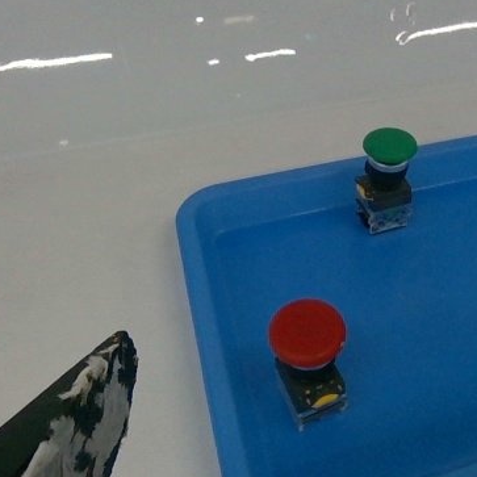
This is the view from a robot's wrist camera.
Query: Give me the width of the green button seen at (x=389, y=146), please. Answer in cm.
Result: 3.8 cm
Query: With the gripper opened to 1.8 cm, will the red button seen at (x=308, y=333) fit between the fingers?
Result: no
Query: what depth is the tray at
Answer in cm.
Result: 36.7 cm
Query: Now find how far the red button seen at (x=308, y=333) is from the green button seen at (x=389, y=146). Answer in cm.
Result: 16.7 cm
